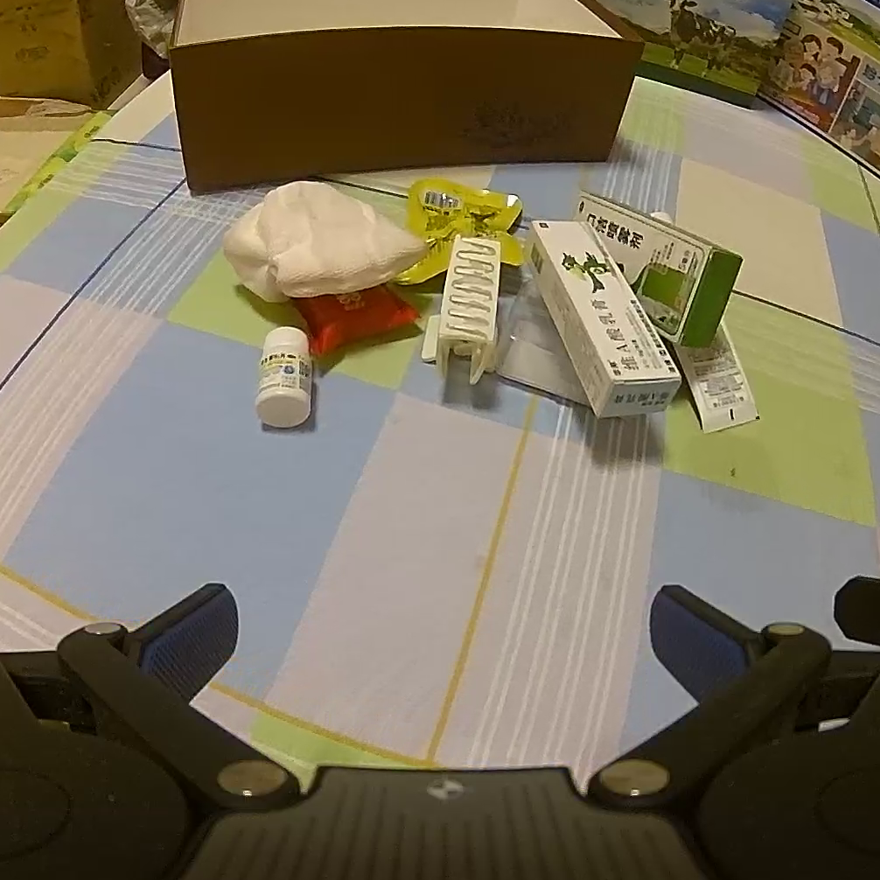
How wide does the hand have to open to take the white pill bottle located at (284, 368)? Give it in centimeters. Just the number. 2.6
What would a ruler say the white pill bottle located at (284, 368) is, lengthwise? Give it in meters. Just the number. 0.052
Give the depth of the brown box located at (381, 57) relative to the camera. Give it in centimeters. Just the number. 38.0
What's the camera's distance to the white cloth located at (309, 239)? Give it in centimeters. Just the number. 32.0
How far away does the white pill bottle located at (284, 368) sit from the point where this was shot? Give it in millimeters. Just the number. 310
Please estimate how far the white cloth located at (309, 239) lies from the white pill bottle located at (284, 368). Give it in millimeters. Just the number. 69
